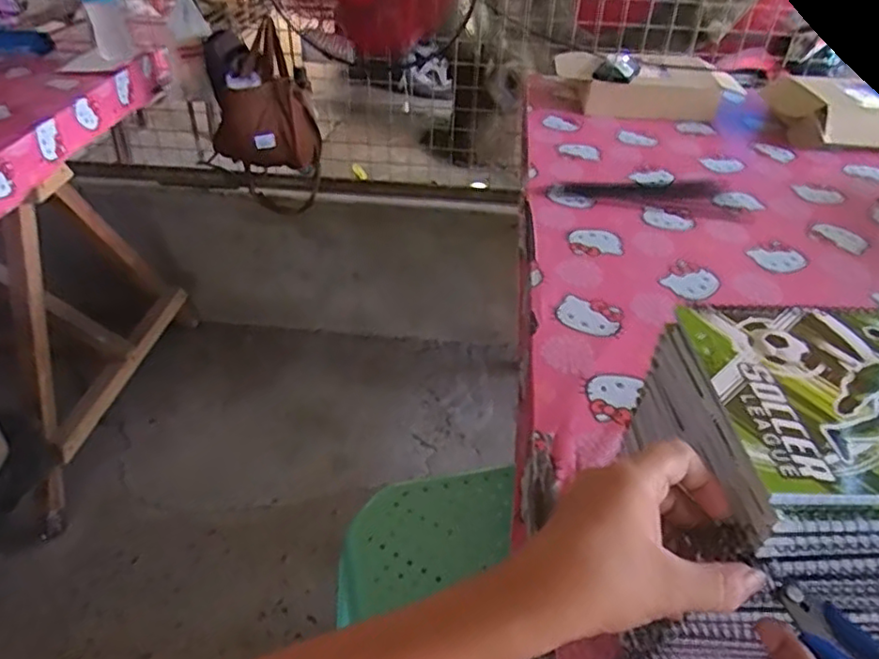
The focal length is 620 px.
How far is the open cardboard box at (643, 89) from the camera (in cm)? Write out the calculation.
Opposite edges: (556, 76), (739, 83)
Physical size ≈ 36.4 cm
Size in pixels = sqrt((739 - 556)^2 + (83 - 76)^2) = 183 px
Distance from the camera = focal length * physical size / size in pixels = 620 * 36.4 / 183 = 123.3 cm
